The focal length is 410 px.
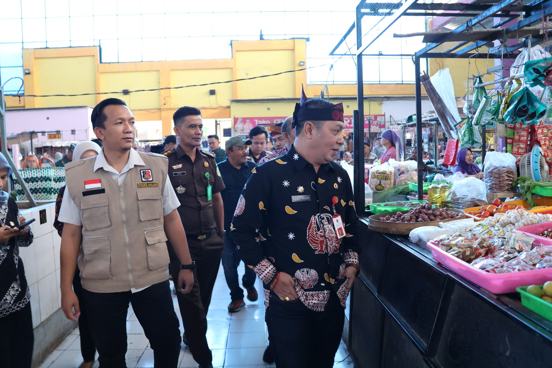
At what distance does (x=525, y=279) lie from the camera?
1533 millimetres

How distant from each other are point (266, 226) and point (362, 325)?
1.36 meters

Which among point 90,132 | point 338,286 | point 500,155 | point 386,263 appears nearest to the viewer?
point 338,286

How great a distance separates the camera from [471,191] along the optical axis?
3371mm

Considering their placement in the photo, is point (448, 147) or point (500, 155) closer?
point (500, 155)

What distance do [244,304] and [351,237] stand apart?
2693 mm

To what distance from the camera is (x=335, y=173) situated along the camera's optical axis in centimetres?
228

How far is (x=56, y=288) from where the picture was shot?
384 cm

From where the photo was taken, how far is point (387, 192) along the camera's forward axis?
415cm

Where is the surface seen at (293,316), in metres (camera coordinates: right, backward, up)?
(0.09, -2.05, -0.66)

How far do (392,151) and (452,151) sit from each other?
1.01m

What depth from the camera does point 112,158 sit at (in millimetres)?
2342

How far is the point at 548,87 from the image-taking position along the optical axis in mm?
2639

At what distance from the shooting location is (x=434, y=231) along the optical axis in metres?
2.35

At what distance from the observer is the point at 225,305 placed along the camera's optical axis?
187 inches

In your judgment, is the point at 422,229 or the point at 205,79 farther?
the point at 205,79

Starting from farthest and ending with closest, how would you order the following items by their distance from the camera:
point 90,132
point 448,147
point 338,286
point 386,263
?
point 90,132, point 448,147, point 386,263, point 338,286

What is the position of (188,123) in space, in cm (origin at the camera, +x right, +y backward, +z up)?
(-71, -334, 50)

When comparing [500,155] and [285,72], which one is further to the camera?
[285,72]

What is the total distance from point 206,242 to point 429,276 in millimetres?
1870

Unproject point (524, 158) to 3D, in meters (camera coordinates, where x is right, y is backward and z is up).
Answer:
(1.93, -3.19, 0.19)

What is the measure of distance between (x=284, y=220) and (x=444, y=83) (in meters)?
2.80

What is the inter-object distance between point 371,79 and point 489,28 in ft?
67.2
